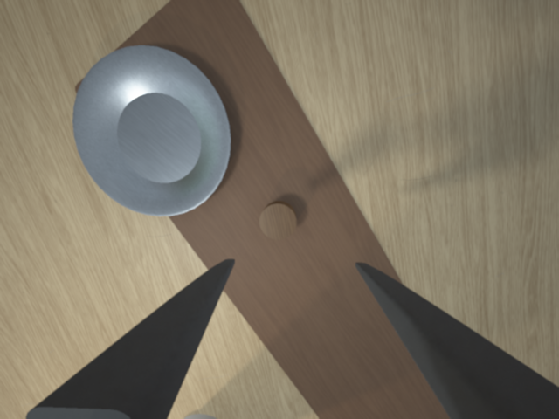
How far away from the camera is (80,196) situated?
0.250 m

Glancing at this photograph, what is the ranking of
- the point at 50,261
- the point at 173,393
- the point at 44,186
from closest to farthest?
the point at 173,393
the point at 44,186
the point at 50,261

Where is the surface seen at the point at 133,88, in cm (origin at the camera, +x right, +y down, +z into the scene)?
(-15.8, -13.0, 21.2)

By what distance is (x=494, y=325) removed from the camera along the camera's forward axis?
0.256 meters

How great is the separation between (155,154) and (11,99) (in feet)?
0.594

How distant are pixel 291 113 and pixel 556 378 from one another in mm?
496

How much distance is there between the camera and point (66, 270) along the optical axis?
0.273 meters

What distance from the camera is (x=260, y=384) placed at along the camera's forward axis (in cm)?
29.5

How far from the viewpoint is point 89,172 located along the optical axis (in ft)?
0.731

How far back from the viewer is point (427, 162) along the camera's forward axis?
0.723ft

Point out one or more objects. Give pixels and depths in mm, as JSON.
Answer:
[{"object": "plate", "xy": [151, 130], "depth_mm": 223}]

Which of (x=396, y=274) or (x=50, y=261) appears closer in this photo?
(x=396, y=274)

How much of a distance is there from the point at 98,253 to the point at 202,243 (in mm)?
146

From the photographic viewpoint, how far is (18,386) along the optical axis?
0.322 metres

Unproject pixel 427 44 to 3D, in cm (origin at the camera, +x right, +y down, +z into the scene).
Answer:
(14.9, -16.6, 19.8)

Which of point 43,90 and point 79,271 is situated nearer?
point 43,90

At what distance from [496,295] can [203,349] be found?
1.305 feet

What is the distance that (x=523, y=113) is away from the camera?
0.676ft
